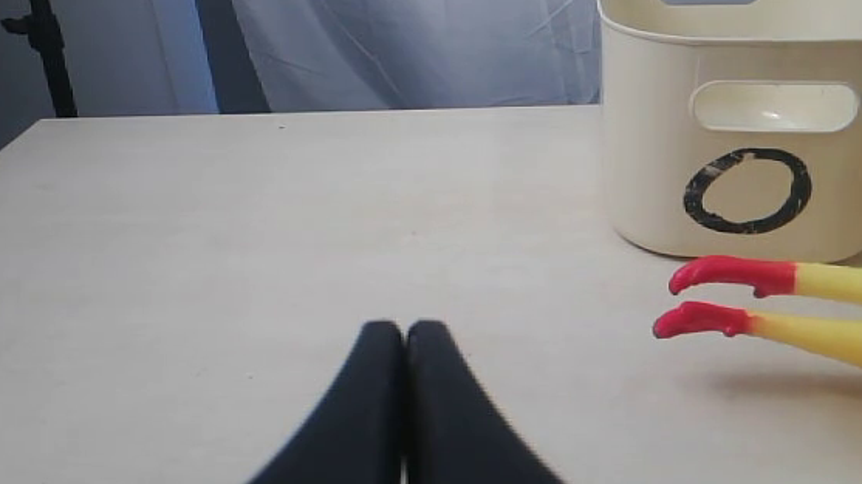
To line up with the rubber chicken, the gripper must shift right.
The approach depth from the fingertips to the rubber chicken is about 19.9 centimeters.
